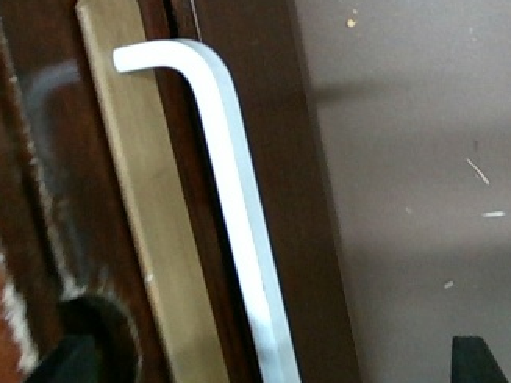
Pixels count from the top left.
### I need to point straight at the handle at (253, 258). How much left/right, how much up/down in cm? Use signs: + is right and down.
(-0.7, -2.1)

### Estimate how much forward motion is left before the fingertips draw even with the handle at (253, 258). I need it in cm.
1.5

